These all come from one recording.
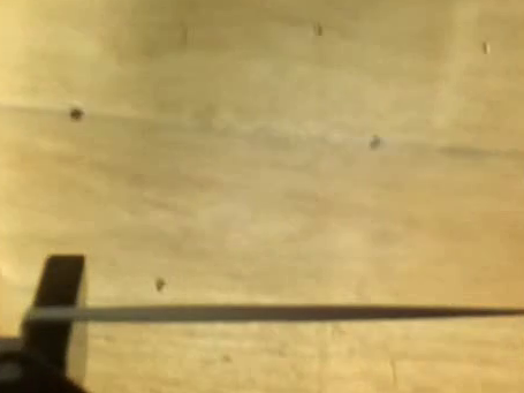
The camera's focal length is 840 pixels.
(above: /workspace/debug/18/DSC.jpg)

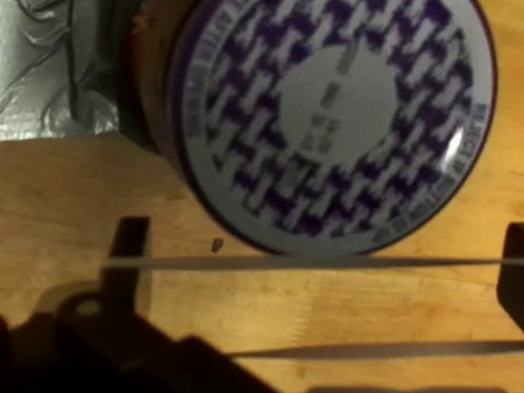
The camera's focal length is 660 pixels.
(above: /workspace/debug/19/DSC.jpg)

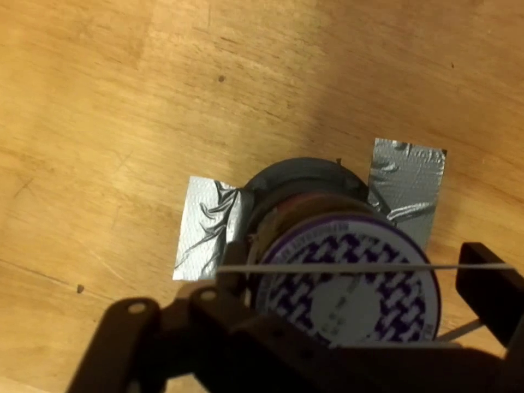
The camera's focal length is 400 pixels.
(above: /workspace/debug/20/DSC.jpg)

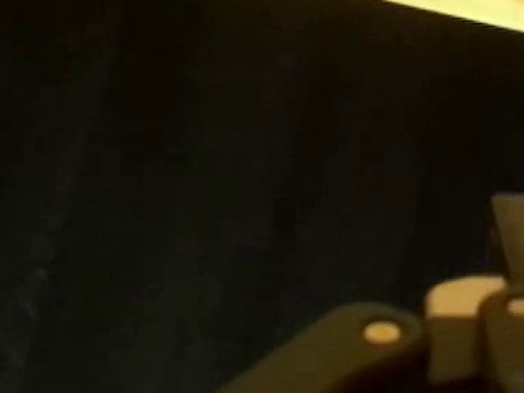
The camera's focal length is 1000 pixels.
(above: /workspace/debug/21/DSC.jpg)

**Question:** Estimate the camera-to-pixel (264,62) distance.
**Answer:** 0.775 m

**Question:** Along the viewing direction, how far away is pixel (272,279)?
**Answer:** 0.769 m

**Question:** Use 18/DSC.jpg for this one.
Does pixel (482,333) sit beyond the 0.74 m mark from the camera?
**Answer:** nope

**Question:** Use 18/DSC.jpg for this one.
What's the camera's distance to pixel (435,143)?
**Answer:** 0.381 m

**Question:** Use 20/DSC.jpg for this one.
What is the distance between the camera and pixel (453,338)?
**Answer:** 0.278 m

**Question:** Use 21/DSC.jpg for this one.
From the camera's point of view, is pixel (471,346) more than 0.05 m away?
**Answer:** yep

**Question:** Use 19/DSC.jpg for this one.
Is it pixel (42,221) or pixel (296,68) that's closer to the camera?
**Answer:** pixel (296,68)

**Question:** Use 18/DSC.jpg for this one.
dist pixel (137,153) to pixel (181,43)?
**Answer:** 0.054 m

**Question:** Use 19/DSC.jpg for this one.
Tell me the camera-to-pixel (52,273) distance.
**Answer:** 0.275 m

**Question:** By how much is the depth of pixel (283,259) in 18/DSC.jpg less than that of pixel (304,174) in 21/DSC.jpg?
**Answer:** 0.365 m

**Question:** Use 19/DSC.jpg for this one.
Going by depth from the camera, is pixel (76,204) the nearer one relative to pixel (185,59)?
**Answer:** nope

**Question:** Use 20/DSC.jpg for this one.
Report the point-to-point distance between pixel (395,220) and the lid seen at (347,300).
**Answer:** 0.144 m

